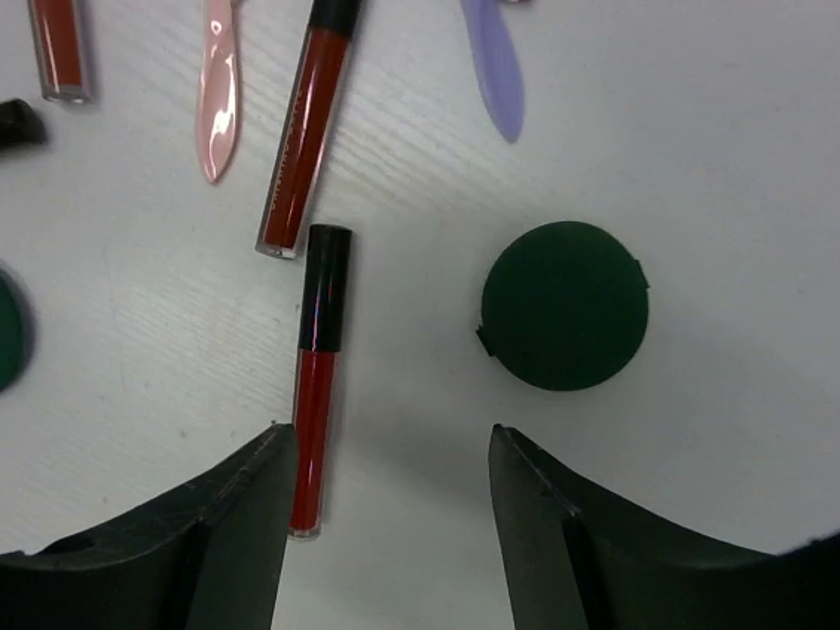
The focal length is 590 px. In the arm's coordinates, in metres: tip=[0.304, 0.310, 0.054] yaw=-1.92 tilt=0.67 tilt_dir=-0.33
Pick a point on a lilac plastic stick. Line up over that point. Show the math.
Lilac plastic stick: pixel (492, 48)
Going straight down, the gripper lands at: (395, 391)
Error right in the image ~ 0.030 m
Error up in the image ~ 0.105 m
Image right, in the arm's axes = (cos(yaw), sin(yaw)) = (cos(-1.92), sin(-1.92)) = (-0.342, -0.940)
Image up, in the arm's axes = (-sin(yaw), cos(yaw)) = (0.940, -0.342)
Move = error right * image right + error up * image up = 0.030 * (-0.342, -0.940) + 0.105 * (0.940, -0.342) = (0.088, -0.064) m
Goal = tip + move = (0.304, 0.310) + (0.088, -0.064) = (0.392, 0.246) m
Distance to move = sqrt(0.088**2 + (-0.064)**2) = 0.109 m
Lined up before moving (within 0.02 m)? 0.109 >= 0.02, so no
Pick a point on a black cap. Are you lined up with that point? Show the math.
Black cap: pixel (327, 251)
Going straight down, the gripper lands at: (395, 391)
Error right in the image ~ -0.020 m
Error up in the image ~ 0.046 m
Image right, in the arm's axes = (cos(yaw), sin(yaw)) = (cos(-1.92), sin(-1.92)) = (-0.342, -0.940)
Image up, in the arm's axes = (-sin(yaw), cos(yaw)) = (0.940, -0.342)
Move = error right * image right + error up * image up = -0.020 * (-0.342, -0.940) + 0.046 * (0.940, -0.342) = (0.050, 0.003) m
Goal = tip + move = (0.304, 0.310) + (0.050, 0.003) = (0.354, 0.313) m
Distance to move = sqrt(0.050**2 + 0.003**2) = 0.050 m
Lined up (within 0.02 m)? 0.050 >= 0.02, so no
